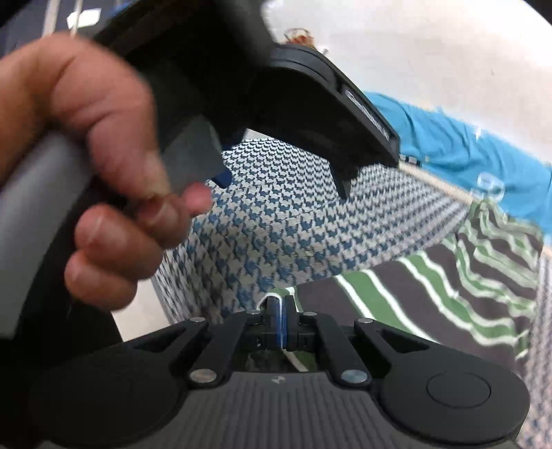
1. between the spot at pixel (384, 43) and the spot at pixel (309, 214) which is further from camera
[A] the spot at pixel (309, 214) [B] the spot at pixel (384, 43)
B
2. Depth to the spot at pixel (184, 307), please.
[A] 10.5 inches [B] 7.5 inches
A
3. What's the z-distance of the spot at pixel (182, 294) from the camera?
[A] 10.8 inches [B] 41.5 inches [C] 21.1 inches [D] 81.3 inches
A
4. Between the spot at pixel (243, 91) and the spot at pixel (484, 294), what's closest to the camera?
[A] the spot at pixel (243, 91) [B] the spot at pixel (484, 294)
A
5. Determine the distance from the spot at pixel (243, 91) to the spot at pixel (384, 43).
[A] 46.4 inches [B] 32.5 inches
B
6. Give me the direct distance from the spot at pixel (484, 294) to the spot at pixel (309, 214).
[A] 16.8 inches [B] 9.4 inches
B
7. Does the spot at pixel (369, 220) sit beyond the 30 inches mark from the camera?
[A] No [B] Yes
A
